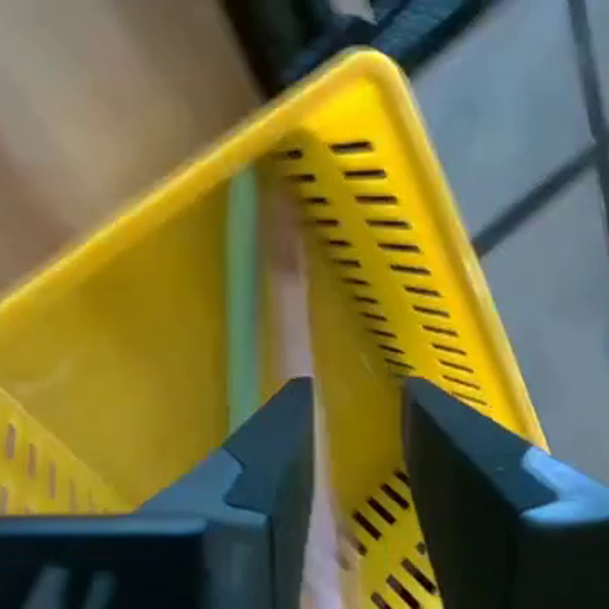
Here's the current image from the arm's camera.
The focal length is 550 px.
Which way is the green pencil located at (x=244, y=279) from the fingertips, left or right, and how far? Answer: It's 3.0 centimeters to the left.
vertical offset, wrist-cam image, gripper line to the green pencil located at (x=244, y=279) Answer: Around 0.7 centimeters up, I think.
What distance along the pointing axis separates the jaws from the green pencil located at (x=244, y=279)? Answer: 5.5 centimeters from the fingertips.
